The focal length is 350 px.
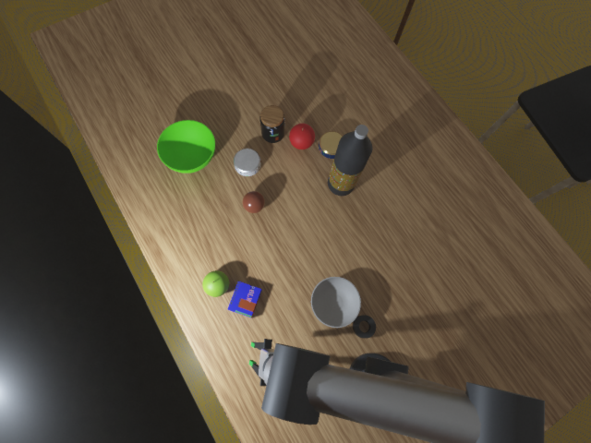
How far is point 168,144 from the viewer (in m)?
1.12

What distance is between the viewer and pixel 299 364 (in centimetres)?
58.5

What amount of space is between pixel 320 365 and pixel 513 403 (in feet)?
0.91

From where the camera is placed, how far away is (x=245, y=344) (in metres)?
0.98

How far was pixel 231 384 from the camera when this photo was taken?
0.94 meters

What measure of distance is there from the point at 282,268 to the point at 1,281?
0.66 m

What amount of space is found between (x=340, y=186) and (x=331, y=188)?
0.190 ft

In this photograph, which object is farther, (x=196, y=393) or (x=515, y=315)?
(x=196, y=393)

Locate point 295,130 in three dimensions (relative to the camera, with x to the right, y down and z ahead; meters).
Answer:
(0.001, -0.282, 1.100)

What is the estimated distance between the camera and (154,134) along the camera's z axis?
1160 millimetres

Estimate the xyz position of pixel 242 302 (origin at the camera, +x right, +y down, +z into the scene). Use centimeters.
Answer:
(-14.7, 22.4, 98.2)

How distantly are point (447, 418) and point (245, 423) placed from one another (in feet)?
1.95

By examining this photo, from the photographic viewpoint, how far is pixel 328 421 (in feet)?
3.04

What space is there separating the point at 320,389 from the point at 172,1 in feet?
4.67

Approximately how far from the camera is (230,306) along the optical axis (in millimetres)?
978

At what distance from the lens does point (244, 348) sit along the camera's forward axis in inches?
38.31

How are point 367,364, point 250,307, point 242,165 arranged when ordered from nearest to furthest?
point 367,364, point 250,307, point 242,165

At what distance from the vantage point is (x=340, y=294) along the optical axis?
102.1 cm

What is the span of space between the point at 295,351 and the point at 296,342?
40.7 cm

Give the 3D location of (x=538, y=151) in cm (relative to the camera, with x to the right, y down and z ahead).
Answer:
(131.9, -37.8, 192.2)

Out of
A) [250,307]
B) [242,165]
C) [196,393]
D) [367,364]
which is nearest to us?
[367,364]

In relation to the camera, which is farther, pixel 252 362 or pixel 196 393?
pixel 196 393

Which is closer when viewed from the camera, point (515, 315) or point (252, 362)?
point (252, 362)
